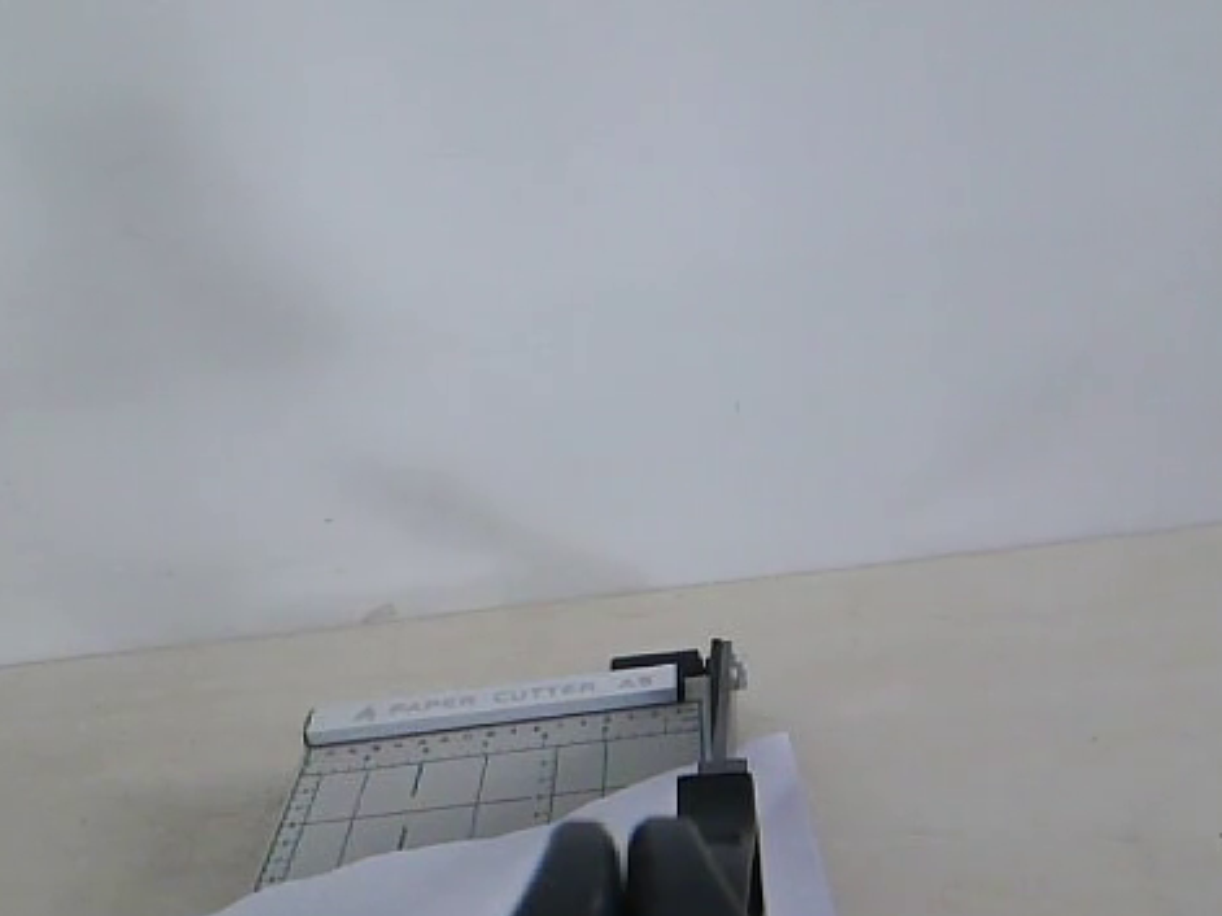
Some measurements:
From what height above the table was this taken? approximately 0.361 metres
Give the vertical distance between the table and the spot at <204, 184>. approximately 0.245 metres
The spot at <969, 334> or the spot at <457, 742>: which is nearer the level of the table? the spot at <457, 742>
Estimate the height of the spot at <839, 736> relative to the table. approximately 0.000 metres
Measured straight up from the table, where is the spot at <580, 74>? approximately 0.266 metres
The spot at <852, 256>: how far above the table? approximately 0.168 metres
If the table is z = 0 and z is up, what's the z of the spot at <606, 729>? approximately 0.037 metres
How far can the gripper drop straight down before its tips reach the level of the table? approximately 0.272 metres
